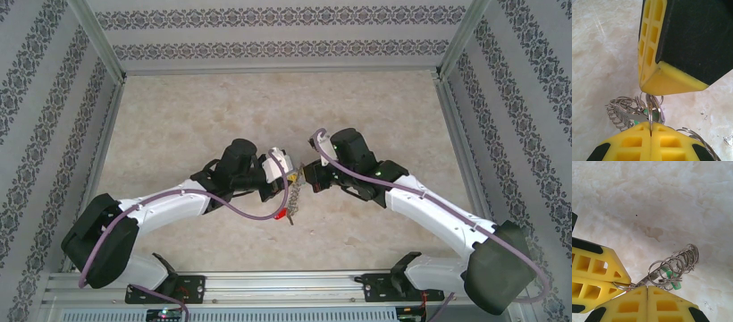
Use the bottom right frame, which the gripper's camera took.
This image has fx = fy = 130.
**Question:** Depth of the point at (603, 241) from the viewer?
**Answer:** ~31.7 centimetres

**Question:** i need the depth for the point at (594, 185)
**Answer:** ~39.3 centimetres

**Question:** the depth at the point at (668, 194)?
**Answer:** ~29.5 centimetres

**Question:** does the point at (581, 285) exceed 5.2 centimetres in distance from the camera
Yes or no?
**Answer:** Yes

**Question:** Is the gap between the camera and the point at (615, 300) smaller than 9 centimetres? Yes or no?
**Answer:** Yes

